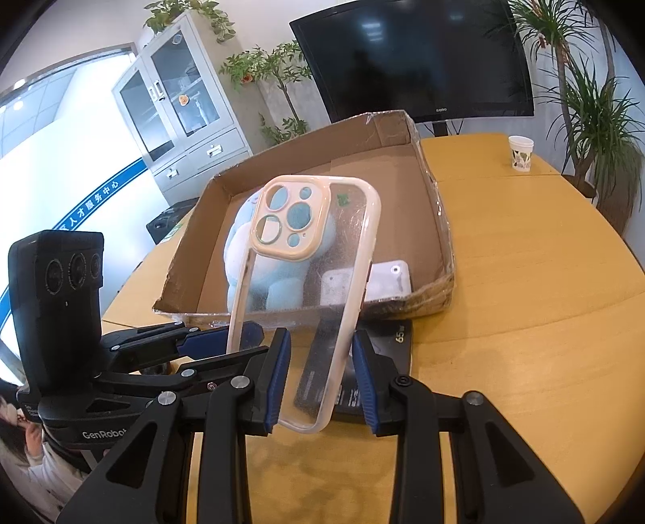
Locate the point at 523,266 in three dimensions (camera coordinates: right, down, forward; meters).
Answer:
(0.285, 0.005, 0.258)

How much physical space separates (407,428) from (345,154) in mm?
485

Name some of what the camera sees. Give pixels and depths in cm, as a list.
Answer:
- dark slab (397,350): 20.7 cm

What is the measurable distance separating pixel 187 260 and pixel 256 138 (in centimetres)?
103.7

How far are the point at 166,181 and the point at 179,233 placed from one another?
33.71 inches

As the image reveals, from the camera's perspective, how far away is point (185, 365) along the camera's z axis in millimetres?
103

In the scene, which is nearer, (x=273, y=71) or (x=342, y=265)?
(x=342, y=265)

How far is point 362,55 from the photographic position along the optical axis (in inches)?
32.26

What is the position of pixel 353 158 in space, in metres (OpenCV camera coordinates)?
(0.066, -0.205, 0.451)

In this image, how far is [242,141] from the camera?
3.653 ft

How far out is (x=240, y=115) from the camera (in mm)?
1062

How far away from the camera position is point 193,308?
401 millimetres

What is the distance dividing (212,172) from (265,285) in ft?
4.481

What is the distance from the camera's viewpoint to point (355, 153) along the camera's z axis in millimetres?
456

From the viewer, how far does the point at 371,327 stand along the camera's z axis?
0.235 meters

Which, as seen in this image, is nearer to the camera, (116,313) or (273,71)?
(116,313)

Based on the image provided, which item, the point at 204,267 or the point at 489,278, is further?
the point at 204,267

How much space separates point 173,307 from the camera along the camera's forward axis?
35.8 cm
